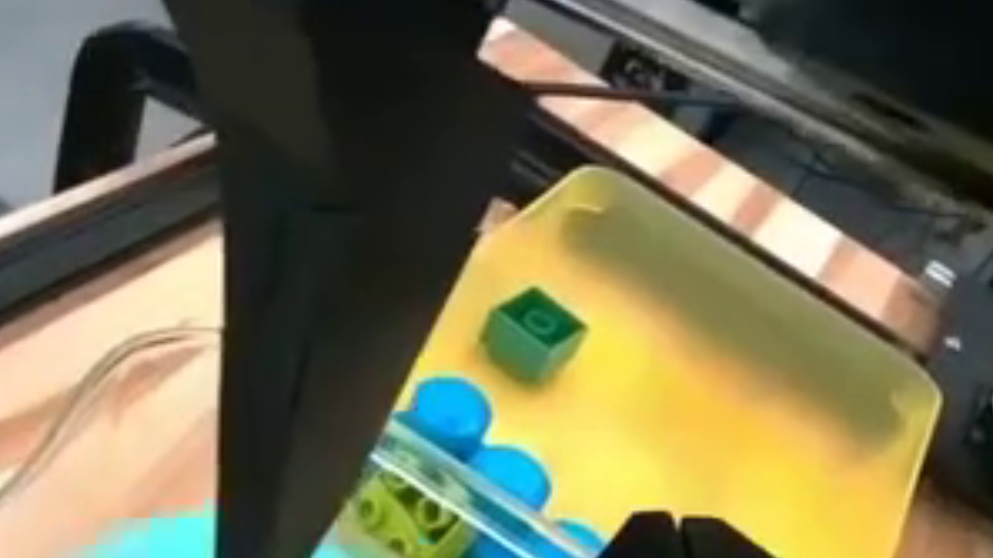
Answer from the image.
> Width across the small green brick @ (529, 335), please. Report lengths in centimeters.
3.9 cm wide.
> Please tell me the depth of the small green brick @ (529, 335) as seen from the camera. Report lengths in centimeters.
Close to 45.4 cm.
